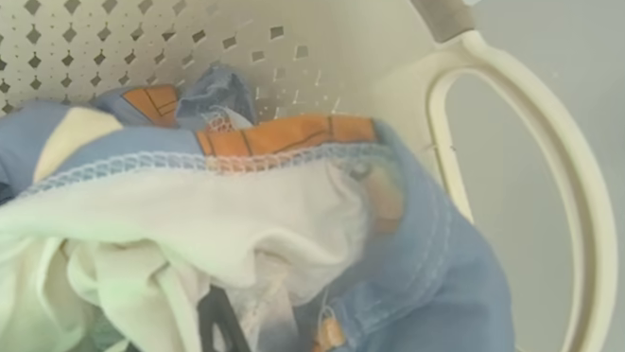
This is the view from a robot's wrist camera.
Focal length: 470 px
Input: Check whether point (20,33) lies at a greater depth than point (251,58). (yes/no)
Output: No
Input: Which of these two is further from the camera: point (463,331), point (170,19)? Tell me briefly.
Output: Looks like point (170,19).
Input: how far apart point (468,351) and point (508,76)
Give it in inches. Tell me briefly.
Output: ~2.9 inches
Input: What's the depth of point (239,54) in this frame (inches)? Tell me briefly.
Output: 6.3 inches from the camera.
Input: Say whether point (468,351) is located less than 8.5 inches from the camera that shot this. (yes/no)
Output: Yes
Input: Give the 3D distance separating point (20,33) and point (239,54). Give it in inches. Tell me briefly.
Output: About 2.8 inches.
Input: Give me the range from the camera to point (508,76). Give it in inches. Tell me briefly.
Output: Point (508,76) sits about 5.5 inches away.
